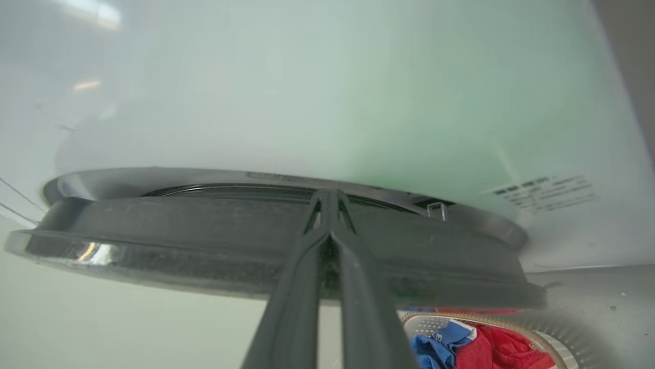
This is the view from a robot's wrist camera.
Can you tell how far the spot at (497, 344) is from the camera (millimeters)?

479

Range to the spot at (444, 338) (millimeters)?

512

For this image, determine the depth of the spot at (461, 344). [millimeters]

492

